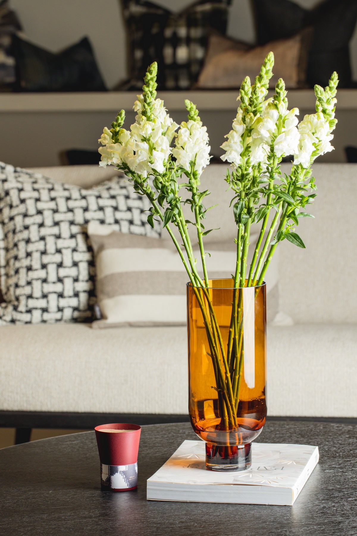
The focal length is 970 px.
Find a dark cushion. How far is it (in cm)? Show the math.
Pixel: (56, 67)
Opposite edges: (16, 63), (99, 73)
Span in the image = sqrt((99 - 16)^2 + (73 - 63)^2) = 84 px
Physical span ≈ 35.6 cm
Distance from the camera = focal length * physical span / span in the image = 970 * 35.6 / 84 = 411.1 cm
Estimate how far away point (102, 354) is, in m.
2.324
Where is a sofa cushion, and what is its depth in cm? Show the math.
Pixel: (155, 277)
Opposite edges: (95, 274), (277, 281)
Span in the image = sqrt((277 - 95)^2 + (281 - 274)^2) = 182 px
Physical span ≈ 48.9 cm
Distance from the camera = focal length * physical span / span in the image = 970 * 48.9 / 182 = 260.6 cm
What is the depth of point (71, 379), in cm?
231.1
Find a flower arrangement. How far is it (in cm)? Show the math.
Pixel: (243, 178)
Opposite edges: (225, 425), (270, 52)
Span in the image = sqrt((270 - 225)^2 + (425 - 52)^2) = 376 px
Physical span ≈ 59.4 cm
Distance from the camera = focal length * physical span / span in the image = 970 * 59.4 / 376 = 153.2 cm
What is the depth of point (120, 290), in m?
2.579
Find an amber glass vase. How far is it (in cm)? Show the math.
Pixel: (227, 369)
Opposite edges: (226, 279), (229, 469)
Span in the image = sqrt((229 - 226)^2 + (469 - 279)^2) = 190 px
Physical span ≈ 30.5 cm
Distance from the camera = focal length * physical span / span in the image = 970 * 30.5 / 190 = 155.7 cm
